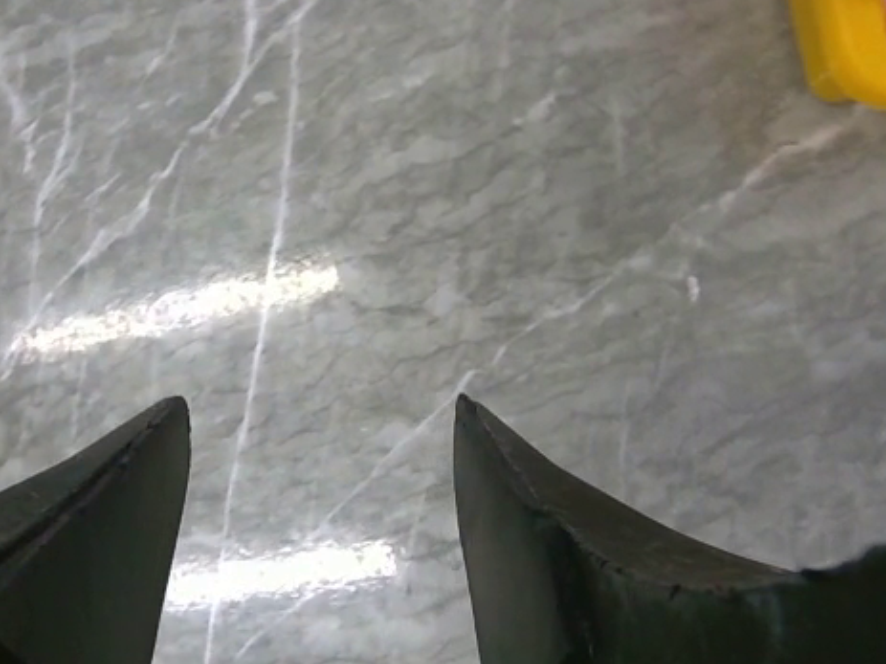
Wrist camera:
[INFO] hand lateral shift for the yellow bin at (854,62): 5.5 inches to the right.
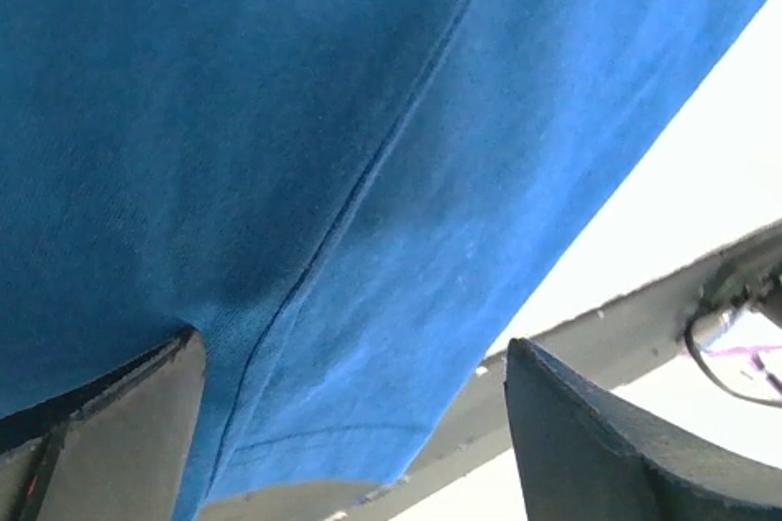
[INFO] hand lateral shift for the navy cloth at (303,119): 0.3 inches to the left.
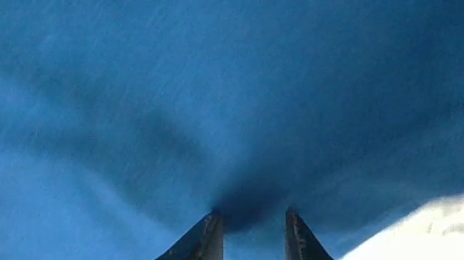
[INFO] hand lateral shift for the blue cloth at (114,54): 1.3 inches to the left.
